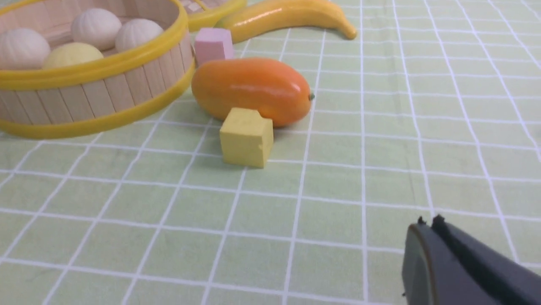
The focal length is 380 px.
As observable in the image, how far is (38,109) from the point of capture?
0.34 meters

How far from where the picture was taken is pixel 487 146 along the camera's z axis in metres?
0.33

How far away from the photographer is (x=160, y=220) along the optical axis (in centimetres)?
28.9

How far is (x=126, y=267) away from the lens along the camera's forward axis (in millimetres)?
261

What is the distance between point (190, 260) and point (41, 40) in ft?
0.96

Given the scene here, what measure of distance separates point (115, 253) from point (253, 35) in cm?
34.2

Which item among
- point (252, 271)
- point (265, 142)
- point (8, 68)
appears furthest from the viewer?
point (8, 68)

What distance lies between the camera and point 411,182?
0.30 m

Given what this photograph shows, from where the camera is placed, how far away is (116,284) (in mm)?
253

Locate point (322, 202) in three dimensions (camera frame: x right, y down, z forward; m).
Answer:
(0.034, 0.033, 0.293)

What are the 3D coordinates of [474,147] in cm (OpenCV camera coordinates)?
(16.8, -1.0, 33.1)

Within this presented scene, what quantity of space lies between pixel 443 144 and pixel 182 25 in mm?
284

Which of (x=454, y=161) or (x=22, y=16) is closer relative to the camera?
(x=454, y=161)

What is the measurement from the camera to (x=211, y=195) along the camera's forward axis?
304 millimetres

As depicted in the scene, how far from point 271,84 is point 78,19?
0.860 ft

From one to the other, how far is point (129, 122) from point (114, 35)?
0.12m

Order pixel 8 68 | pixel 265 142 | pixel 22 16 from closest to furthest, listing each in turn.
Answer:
pixel 265 142 < pixel 8 68 < pixel 22 16

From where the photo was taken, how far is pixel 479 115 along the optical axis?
0.36 meters

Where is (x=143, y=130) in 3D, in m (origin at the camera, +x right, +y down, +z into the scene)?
(-0.131, -0.028, 0.373)

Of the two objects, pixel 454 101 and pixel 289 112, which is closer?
pixel 289 112

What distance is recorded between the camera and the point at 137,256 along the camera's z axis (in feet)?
0.88

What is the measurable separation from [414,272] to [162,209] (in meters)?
0.24

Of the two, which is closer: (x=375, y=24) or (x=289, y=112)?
(x=289, y=112)
